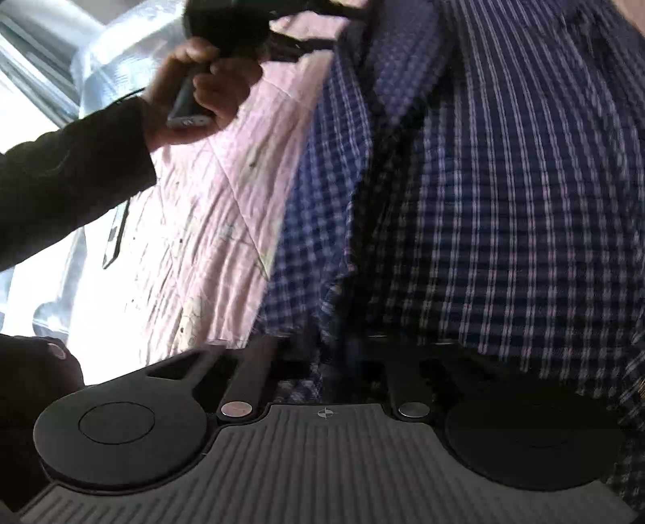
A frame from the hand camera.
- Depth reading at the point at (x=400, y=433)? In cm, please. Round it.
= 5
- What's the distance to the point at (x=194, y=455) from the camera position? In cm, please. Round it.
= 5
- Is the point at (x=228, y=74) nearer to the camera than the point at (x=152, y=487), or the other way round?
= point at (x=152, y=487)
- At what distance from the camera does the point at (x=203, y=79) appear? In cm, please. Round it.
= 21
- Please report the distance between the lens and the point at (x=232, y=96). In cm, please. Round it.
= 23
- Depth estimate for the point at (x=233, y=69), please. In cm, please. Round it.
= 21
